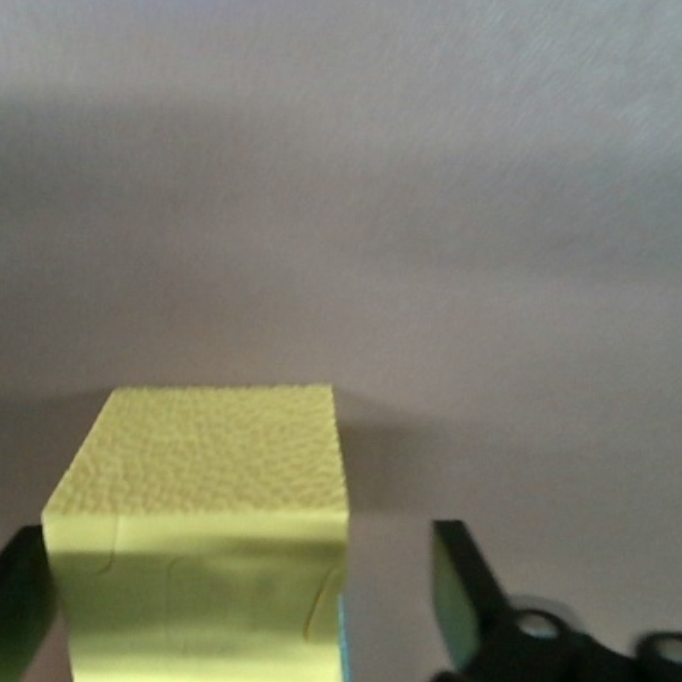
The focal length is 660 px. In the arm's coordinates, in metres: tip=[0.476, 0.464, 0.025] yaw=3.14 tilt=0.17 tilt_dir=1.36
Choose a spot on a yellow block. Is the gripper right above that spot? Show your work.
Yellow block: pixel (211, 538)
Where the gripper would land: (246, 533)
Offset right in the picture ≈ -0.002 m
Offset up in the picture ≈ 0.024 m
Picture right, in the arm's axes = (cos(yaw), sin(yaw)) = (cos(3.14), sin(3.14)) = (-1.000, 0.002)
Picture up, in the arm's axes = (-sin(yaw), cos(yaw)) = (-0.002, -1.000)
Move = offset right * picture right + offset up * picture up = -0.002 * (-1.000, 0.002) + 0.024 * (-0.002, -1.000) = (0.002, -0.024) m
Goal = tip + move = (0.476, 0.464) + (0.002, -0.024) = (0.478, 0.440) m
Length of the move = sqrt(0.002^2 + (-0.024)^2) = 0.024 m
Lined up (within 0.02 m)? 0.024 >= 0.02, so no
